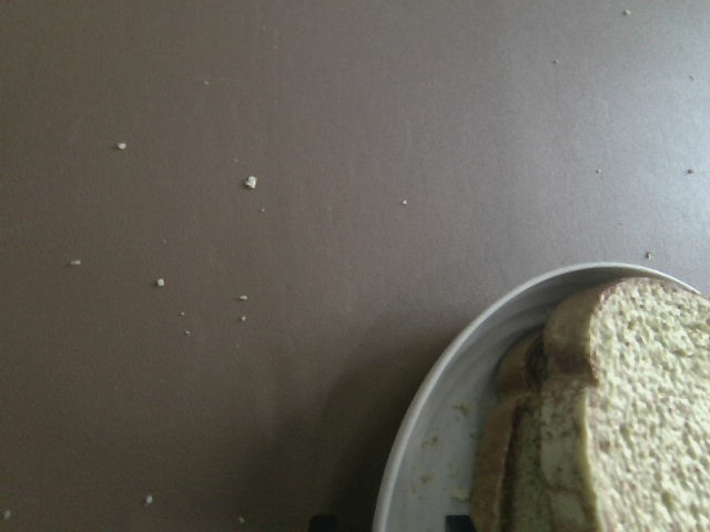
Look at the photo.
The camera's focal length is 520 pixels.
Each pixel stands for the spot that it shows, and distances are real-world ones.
- range the spot at pixel 40,459 to the spot at pixel 422,379: 11.8 centimetres.
- point-to-point distance the spot at pixel 291,68–the spot at pixel 120,73: 5.7 centimetres.
- nearest to cam (the spot at pixel 291,68|the spot at pixel 571,170): The spot at pixel 291,68.
- depth of the spot at pixel 422,379: 18.3 centimetres.
- more distant of the spot at pixel 492,72 / the spot at pixel 120,73: The spot at pixel 492,72.
- estimated 3D distance, the spot at pixel 134,372 to the spot at pixel 492,72: 18.2 centimetres.
- the spot at pixel 40,459 z-depth: 13.8 centimetres.
